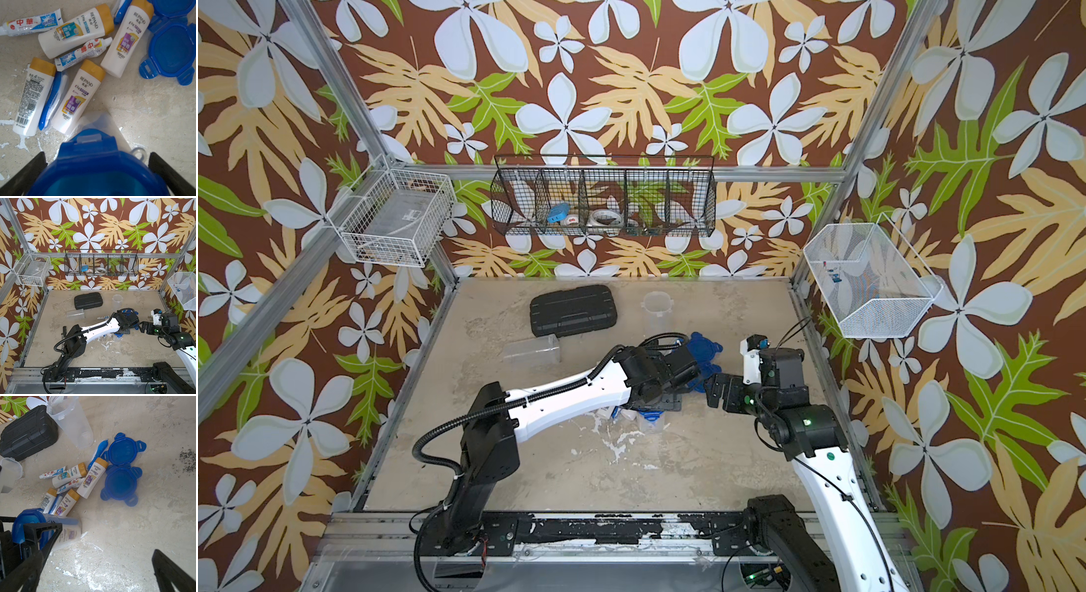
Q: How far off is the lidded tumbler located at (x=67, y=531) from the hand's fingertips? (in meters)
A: Around 0.174 meters.
